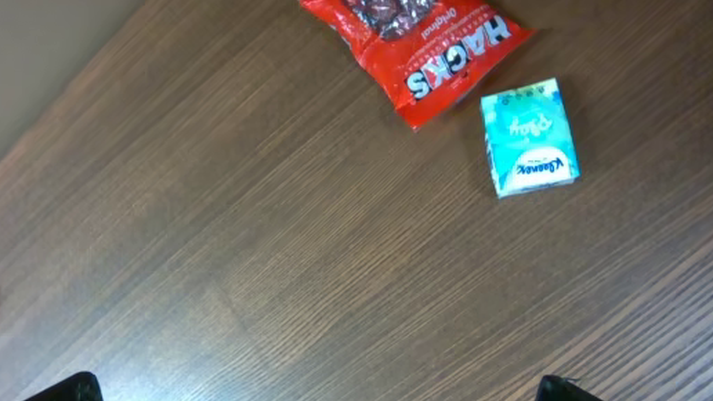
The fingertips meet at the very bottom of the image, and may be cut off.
Taken left-right from the claw, the teal packet is located 150 mm right.
The sideways and vertical offset from the gripper's axis to the red snack bag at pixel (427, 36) is 83 mm right and 65 mm up.
The red snack bag lies ahead of the gripper tips, along the gripper axis, by 307 mm.
Ignoring sideways offset, the teal packet is ahead of the fingertips along the approach axis by 237 mm.
